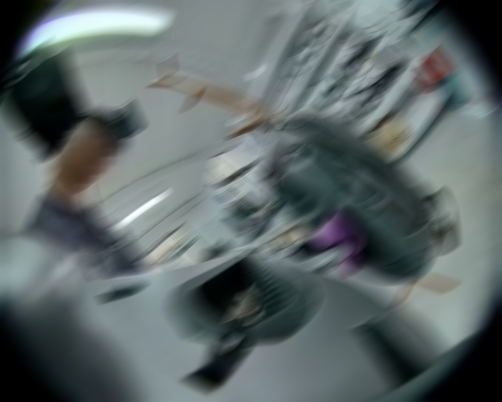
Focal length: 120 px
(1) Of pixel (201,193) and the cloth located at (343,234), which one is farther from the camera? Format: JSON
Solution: {"answer": "pixel (201,193)"}
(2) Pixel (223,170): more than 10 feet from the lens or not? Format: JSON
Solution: {"answer": true}
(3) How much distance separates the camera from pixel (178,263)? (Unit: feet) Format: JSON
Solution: {"answer_ft": 9.7}
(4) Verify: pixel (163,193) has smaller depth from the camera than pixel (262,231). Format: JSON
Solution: {"answer": true}
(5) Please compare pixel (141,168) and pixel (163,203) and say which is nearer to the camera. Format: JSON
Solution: {"answer": "pixel (141,168)"}
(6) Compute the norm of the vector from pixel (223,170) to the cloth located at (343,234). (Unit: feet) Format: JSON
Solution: {"answer_ft": 19.4}
